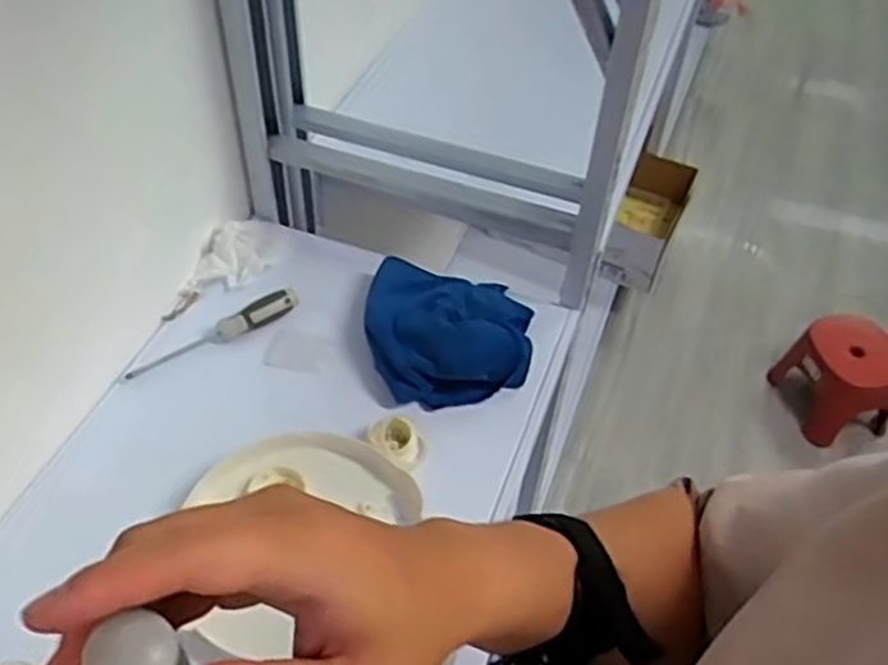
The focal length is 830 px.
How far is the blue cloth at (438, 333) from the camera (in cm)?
85.4
